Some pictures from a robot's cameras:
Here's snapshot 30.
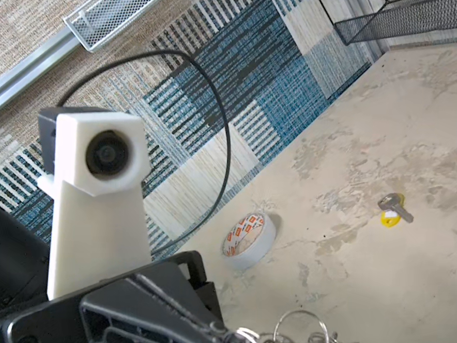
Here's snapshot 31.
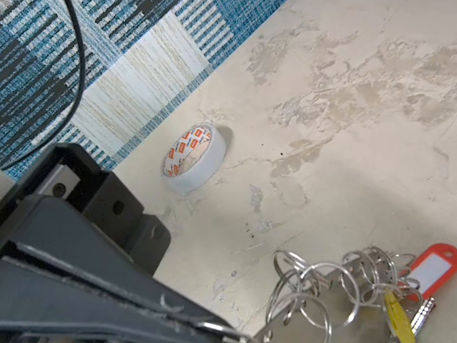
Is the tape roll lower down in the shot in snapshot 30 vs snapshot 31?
yes
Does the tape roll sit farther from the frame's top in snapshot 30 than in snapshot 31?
yes
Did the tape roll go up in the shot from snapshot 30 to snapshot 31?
yes
